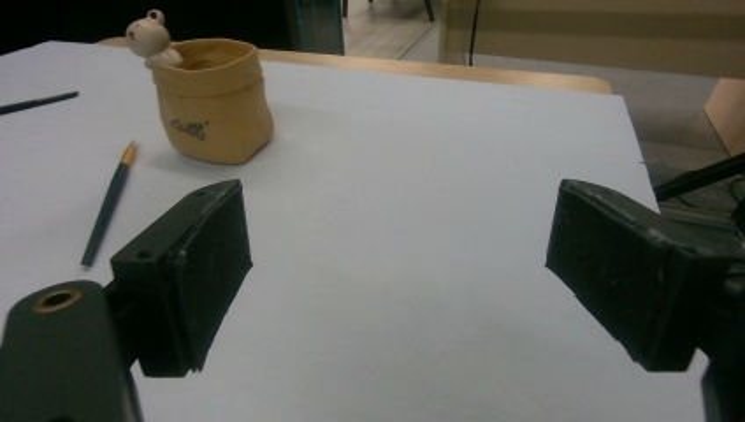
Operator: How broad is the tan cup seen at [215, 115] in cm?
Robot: Just about 8.0cm.
